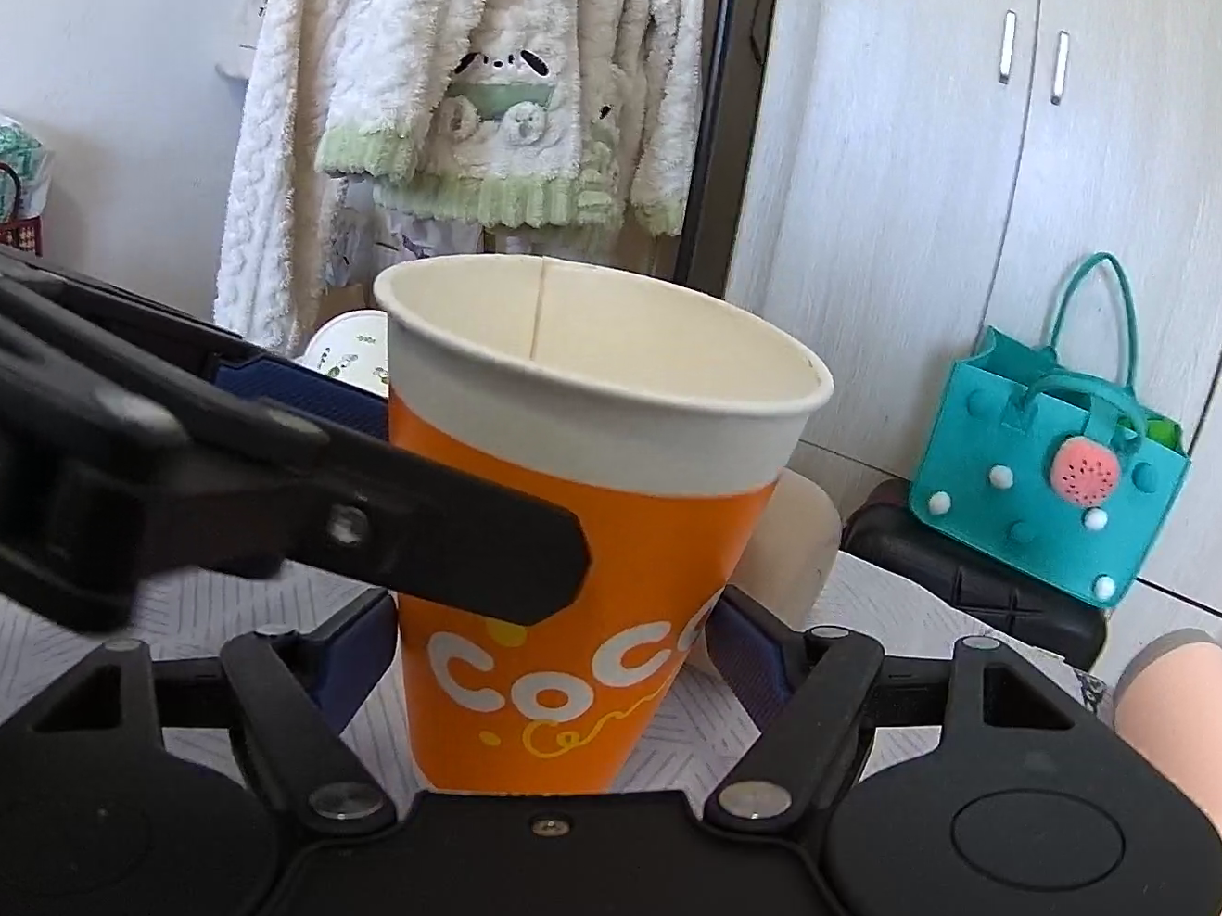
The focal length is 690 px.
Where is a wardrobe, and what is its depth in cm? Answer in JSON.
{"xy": [1021, 56], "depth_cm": 60.2}
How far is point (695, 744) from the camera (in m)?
0.206
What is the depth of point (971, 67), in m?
0.647
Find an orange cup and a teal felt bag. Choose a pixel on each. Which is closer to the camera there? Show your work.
Orange cup: pixel (640, 403), depth ≈ 9.2 cm
Teal felt bag: pixel (1047, 465), depth ≈ 57.3 cm
Comparison: 9.2 < 57.3
Answer: orange cup
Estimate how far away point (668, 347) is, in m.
0.153
